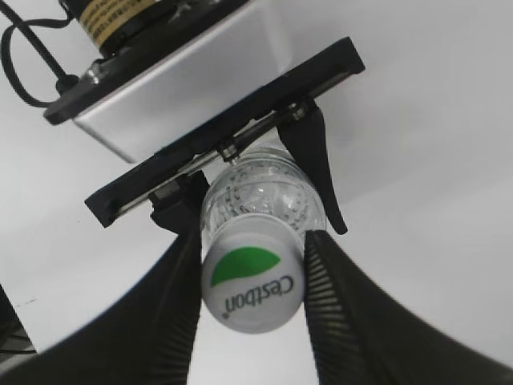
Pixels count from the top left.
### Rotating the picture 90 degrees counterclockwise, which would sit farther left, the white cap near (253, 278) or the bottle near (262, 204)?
the bottle

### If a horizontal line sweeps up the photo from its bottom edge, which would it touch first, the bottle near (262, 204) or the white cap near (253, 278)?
the white cap

